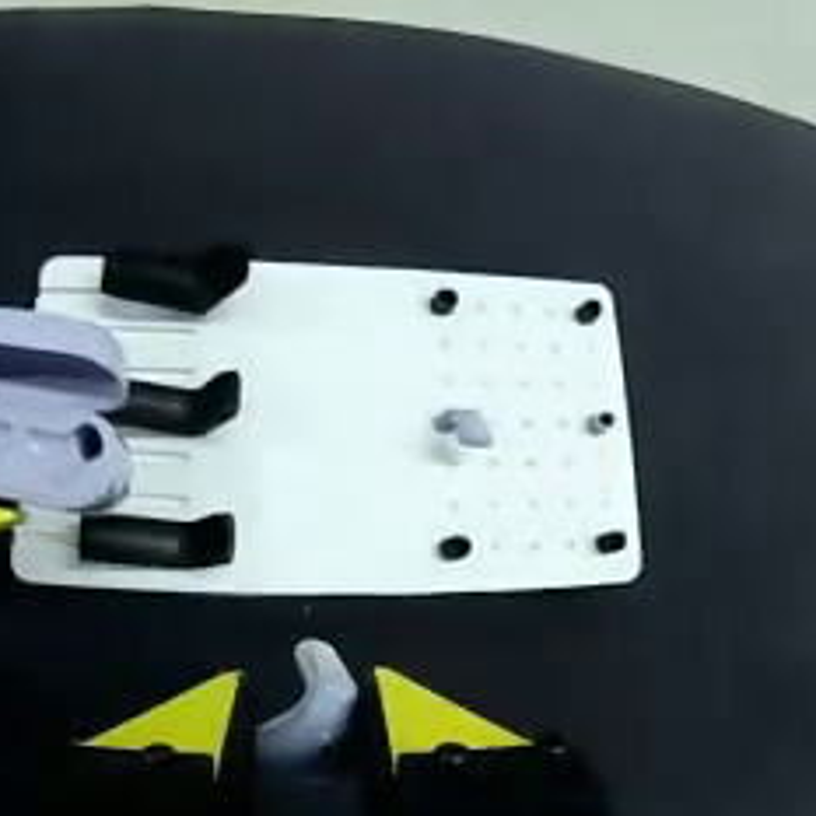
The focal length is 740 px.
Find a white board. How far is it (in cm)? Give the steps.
Position in the image: (341, 481)
Endpoints: (324, 593), (335, 268)
Span in pixels = sqrt((335 - 324)**2 + (593 - 268)**2) = 325 px
Real span ~ 15.6 cm
Depth = focal length * real span / span in pixels = 740 * 15.6 / 325 = 35.5 cm
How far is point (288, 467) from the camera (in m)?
0.331
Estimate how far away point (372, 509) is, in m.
0.331
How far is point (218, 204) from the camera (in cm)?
36.8
